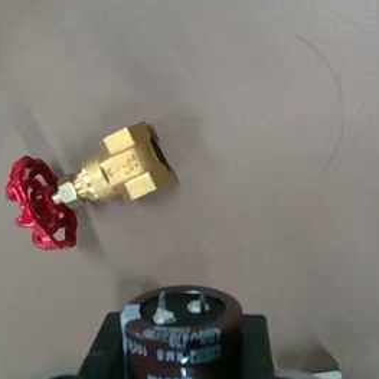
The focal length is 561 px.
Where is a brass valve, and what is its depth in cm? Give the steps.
Pixel: (92, 189)
Endpoints: (55, 193), (160, 151)
Size in the image = √((160 - 55)² + (193 - 151)²) = 113 px
True size ≈ 5.6 cm
Depth = focal length · true size / size in the image = 561 · 5.6 / 113 = 27.8 cm
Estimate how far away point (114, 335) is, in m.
0.146
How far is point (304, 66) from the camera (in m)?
0.263
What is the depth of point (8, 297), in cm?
33.6
